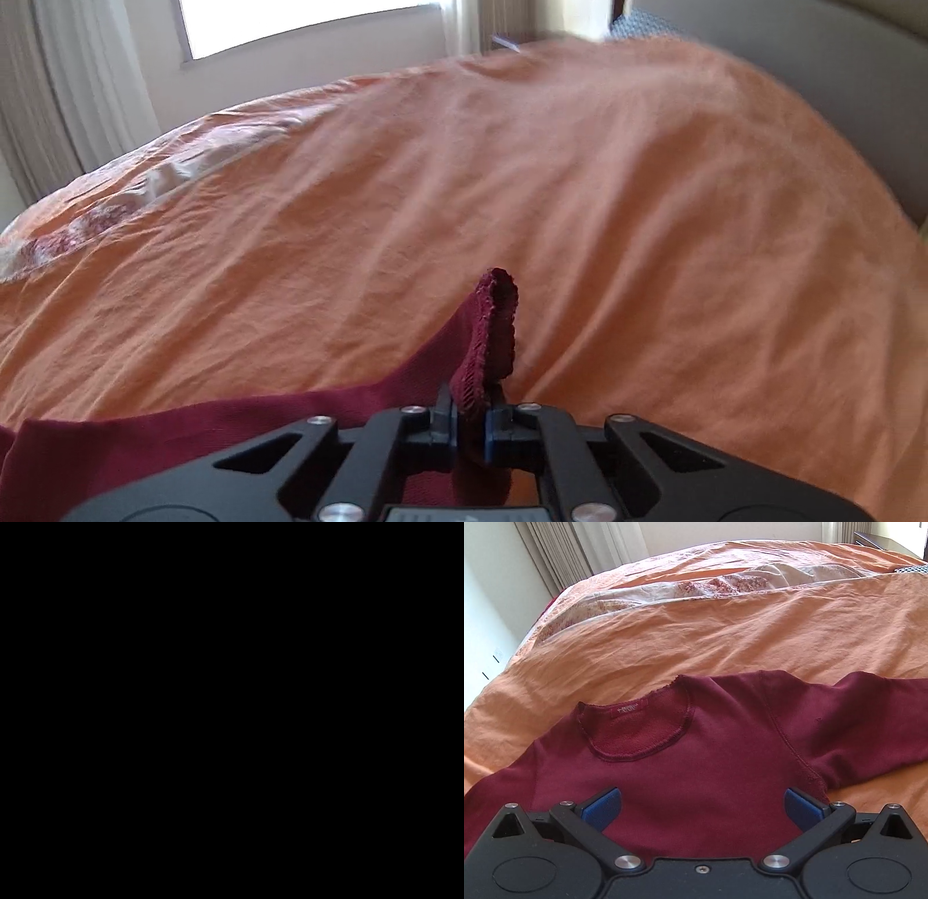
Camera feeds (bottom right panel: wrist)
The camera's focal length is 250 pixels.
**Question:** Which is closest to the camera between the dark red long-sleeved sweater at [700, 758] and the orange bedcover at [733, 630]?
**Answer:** The dark red long-sleeved sweater, I think.

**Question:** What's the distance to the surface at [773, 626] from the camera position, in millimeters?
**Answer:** Maybe 394 mm.

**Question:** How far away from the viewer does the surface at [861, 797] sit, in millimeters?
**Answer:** I'd say 228 mm.

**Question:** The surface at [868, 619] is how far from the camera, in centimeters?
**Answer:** Around 38.0 cm.

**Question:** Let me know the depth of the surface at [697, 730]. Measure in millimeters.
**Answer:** Maybe 311 mm.

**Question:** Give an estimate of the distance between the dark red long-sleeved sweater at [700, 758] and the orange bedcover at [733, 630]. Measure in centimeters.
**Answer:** Roughly 23.7 cm in a straight line.

